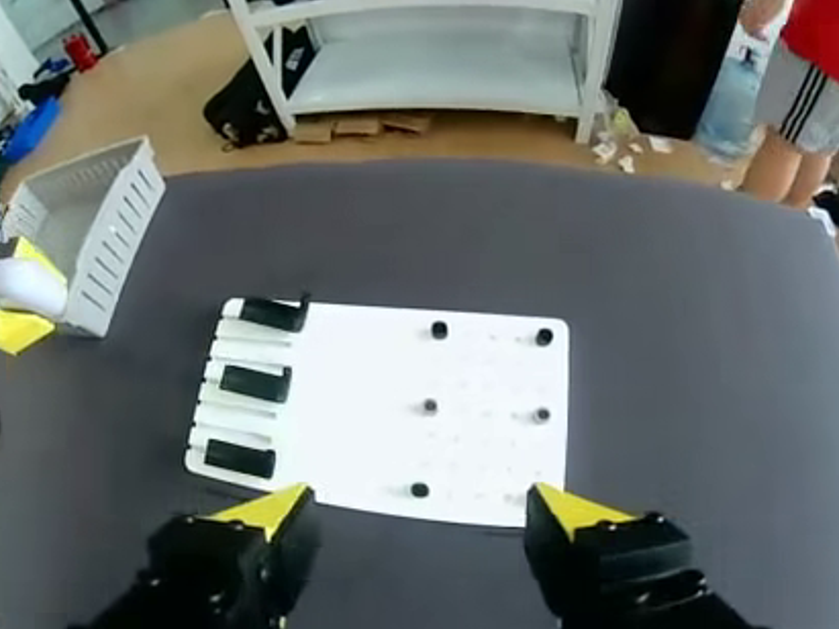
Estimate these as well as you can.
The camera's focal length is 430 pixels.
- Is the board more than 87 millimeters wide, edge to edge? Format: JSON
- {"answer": true}
